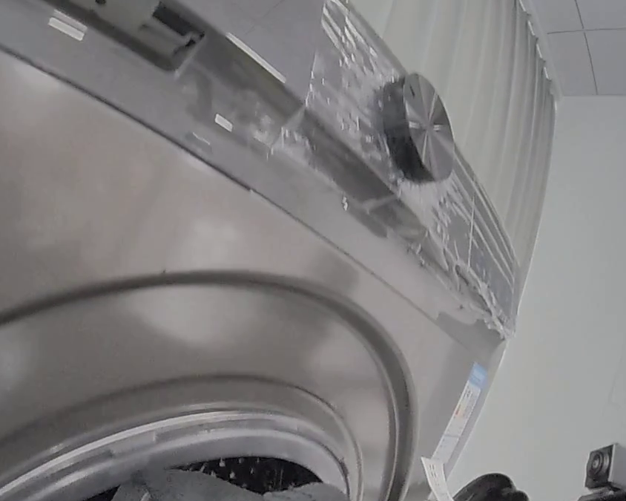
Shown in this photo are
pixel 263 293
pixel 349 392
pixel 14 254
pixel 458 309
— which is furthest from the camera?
pixel 458 309

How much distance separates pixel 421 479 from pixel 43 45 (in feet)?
1.421

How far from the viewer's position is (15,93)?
8.5 cm

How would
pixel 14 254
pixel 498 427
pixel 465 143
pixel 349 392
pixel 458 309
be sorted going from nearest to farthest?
pixel 14 254, pixel 349 392, pixel 458 309, pixel 465 143, pixel 498 427

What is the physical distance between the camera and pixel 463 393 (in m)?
0.365

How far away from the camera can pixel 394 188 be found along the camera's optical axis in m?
0.204

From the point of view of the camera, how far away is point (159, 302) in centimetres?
13.4

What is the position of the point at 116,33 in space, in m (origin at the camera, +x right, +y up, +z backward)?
(-0.057, 0.072, -0.103)

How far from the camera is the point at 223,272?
0.149 m

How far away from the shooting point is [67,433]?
11.5 cm

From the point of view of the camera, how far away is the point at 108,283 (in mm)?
116

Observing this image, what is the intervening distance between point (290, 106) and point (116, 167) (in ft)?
0.237

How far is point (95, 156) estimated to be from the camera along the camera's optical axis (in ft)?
0.346

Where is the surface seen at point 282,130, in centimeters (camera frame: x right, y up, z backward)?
(-1.1, 4.7, -15.1)

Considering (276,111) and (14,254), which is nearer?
(14,254)

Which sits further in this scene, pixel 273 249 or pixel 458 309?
pixel 458 309

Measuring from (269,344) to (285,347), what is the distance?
0.011 meters

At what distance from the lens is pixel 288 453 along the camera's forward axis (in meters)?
0.195

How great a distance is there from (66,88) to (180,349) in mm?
107

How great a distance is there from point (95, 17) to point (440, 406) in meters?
0.360

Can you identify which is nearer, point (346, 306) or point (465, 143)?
point (346, 306)

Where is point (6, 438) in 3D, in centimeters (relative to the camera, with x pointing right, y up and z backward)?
(-10.6, -6.9, -9.8)

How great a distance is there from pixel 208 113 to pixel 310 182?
55 mm
